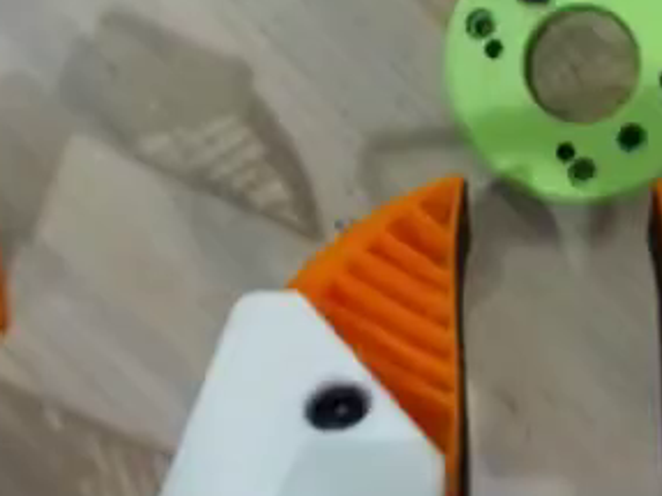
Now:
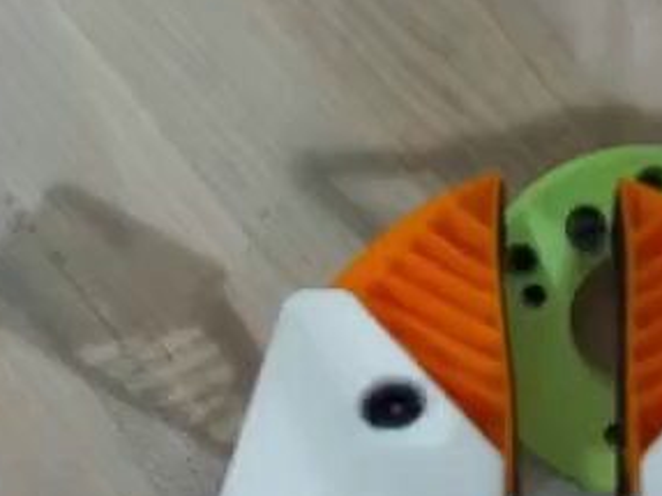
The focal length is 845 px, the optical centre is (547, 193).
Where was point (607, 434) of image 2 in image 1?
[560, 153]
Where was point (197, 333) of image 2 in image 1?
[232, 120]
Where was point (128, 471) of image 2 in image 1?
[187, 236]
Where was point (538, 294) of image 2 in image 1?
[497, 46]
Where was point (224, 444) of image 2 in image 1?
[262, 205]
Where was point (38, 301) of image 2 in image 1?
[101, 106]
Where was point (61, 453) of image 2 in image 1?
[131, 227]
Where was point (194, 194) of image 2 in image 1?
[220, 7]
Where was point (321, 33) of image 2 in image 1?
out of view
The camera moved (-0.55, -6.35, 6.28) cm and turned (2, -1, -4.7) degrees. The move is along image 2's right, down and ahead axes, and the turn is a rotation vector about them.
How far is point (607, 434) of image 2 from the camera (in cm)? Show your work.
Same point in image 1: (560, 153)
Lens distortion: small
Without the rotation = (560, 153) rotated by (-2, 1, 4.7) degrees = (577, 184)
Shift in y = 184 - 434 = -250 px
Pixels from centre = 184 - 193 = -9 px
Depth = (focal length * move down - pixels from centre * move ahead) / shift = (845 * (-6.35) - (-9) * 6.28) / (-250) = (-5365.75 - (-56.52)) / (-250) = -5309.23 / (-250) = 21.2 cm
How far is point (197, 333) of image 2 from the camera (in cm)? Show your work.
Same point in image 1: (232, 120)
Lens distortion: small
Without the rotation = (232, 120) rotated by (-2, 1, 4.7) degrees = (255, 125)
Shift in y = 125 - 333 = -208 px
Pixels from centre = 125 - 193 = -68 px
Depth = (focal length * move down - pixels from centre * move ahead) / shift = (845 * (-6.35) - (-68) * 6.28) / (-208) = (-5365.75 - (-427.04)) / (-208) = -4938.71 / (-208) = 23.7 cm
